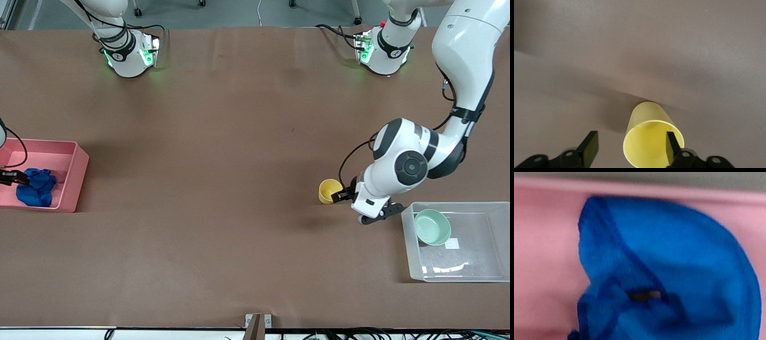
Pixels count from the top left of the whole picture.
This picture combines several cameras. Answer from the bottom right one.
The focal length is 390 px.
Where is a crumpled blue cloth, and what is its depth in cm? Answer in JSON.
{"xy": [668, 306], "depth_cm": 24.2}
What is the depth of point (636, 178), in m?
0.257
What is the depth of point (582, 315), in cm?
26.3
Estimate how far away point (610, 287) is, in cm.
25.3
